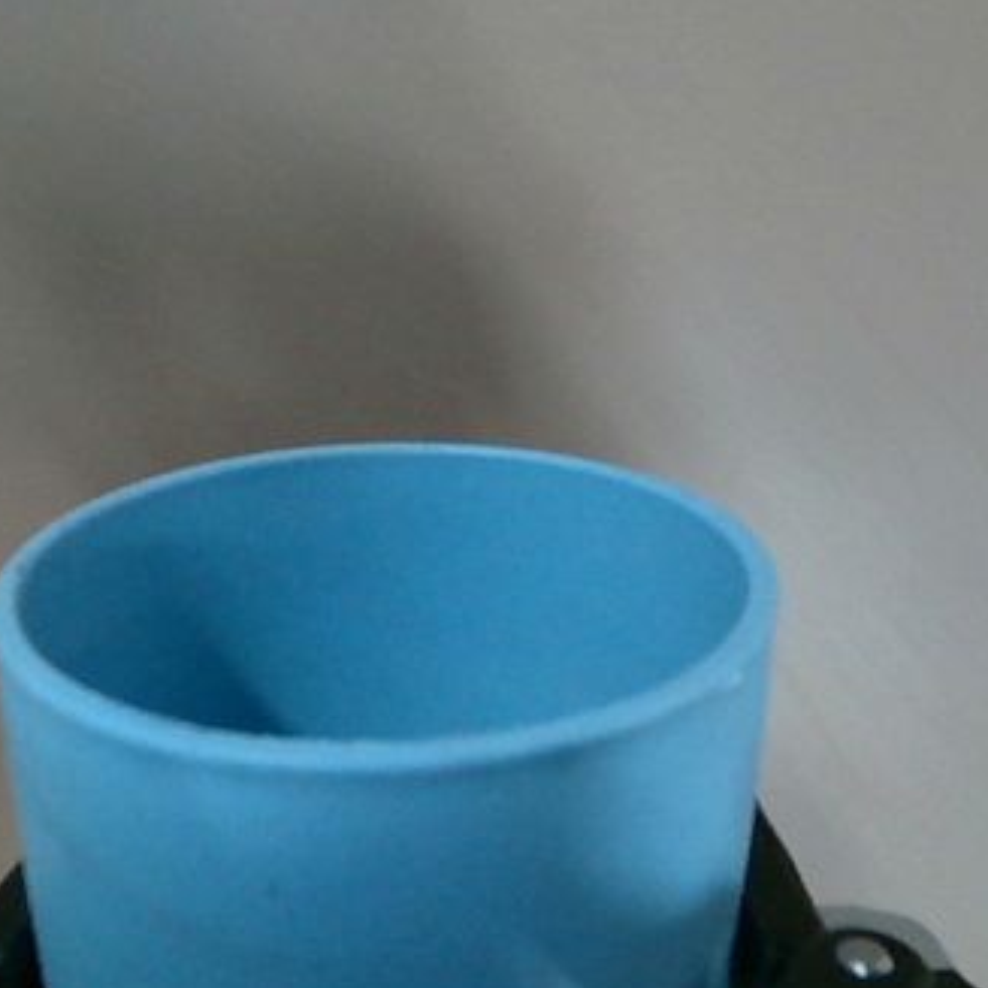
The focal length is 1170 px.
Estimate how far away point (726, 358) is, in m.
0.251
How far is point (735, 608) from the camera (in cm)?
12.4
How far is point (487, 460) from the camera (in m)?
0.149
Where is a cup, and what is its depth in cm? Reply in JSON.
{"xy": [361, 883], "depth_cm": 8.8}
